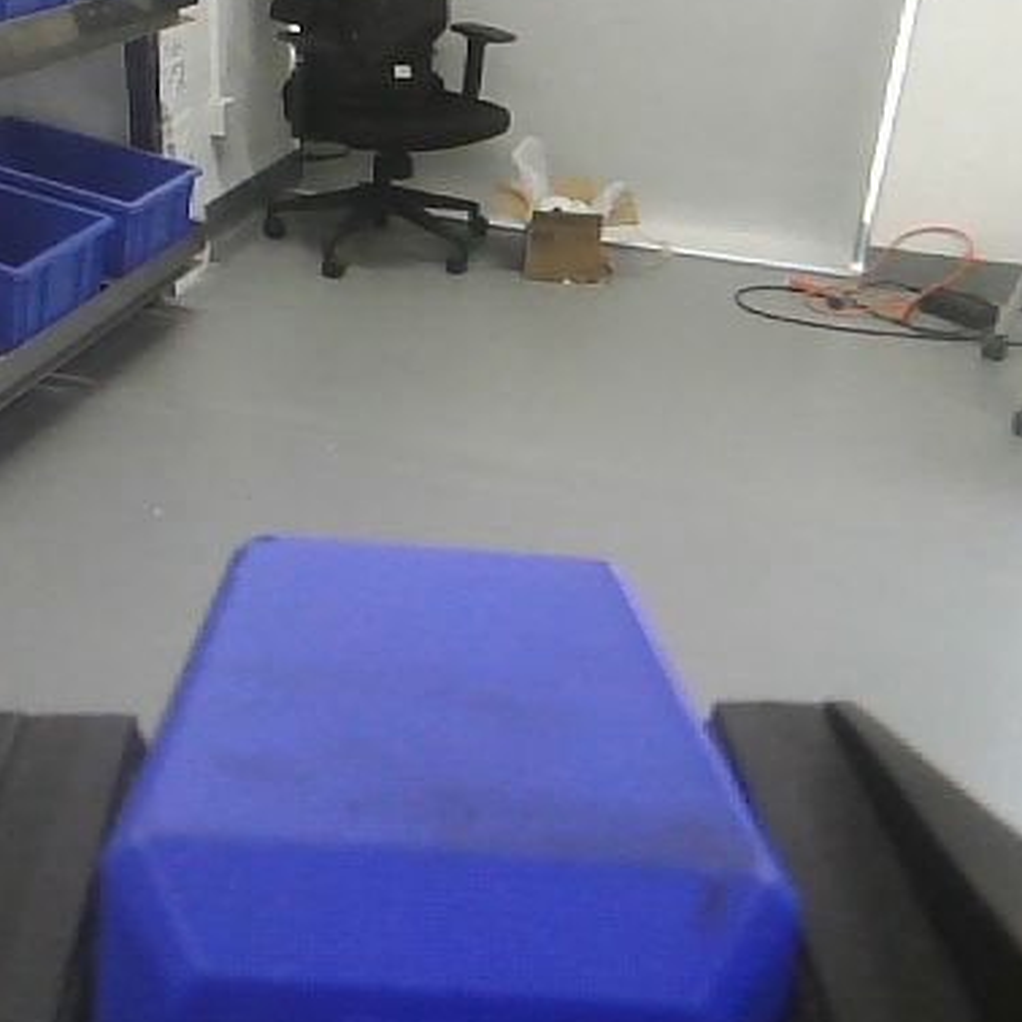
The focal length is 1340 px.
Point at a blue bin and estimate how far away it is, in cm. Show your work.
Location: (439, 869)
Edge pixels: (112, 832), (758, 832)
Size in pixels = 758 - 112 = 646 px
Real size ~ 3.9 cm
Depth = focal length * real size / size in pixels = 1340 * 3.9 / 646 = 8.1 cm
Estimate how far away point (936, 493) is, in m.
2.499
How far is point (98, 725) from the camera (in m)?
0.101
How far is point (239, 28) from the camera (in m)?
3.492
